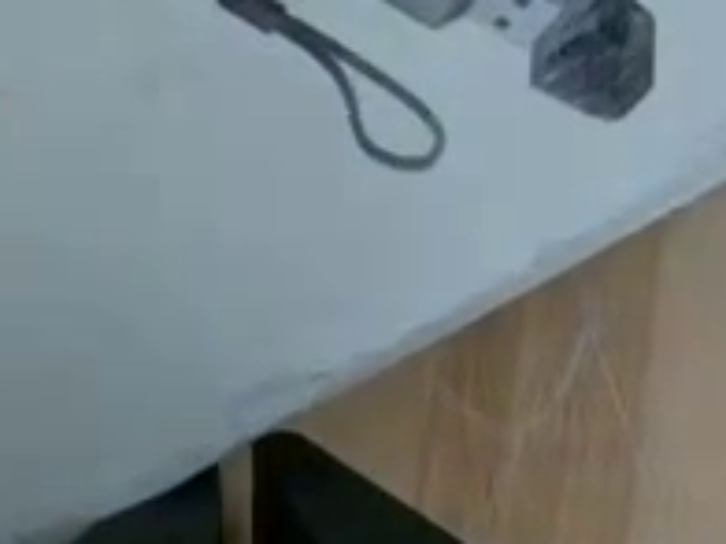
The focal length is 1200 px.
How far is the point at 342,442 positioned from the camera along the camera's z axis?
105 millimetres

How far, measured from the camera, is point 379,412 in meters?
0.107

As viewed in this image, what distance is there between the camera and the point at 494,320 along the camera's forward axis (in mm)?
113

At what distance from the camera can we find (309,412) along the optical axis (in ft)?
0.342

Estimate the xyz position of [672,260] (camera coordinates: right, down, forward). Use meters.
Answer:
(0.029, -0.001, 0.123)

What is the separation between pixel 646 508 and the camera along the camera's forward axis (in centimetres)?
11.4

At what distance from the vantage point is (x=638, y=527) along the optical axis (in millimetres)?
113

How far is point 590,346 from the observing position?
0.382 ft

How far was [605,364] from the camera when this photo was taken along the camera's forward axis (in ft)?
0.383

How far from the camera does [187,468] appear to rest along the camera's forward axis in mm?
93
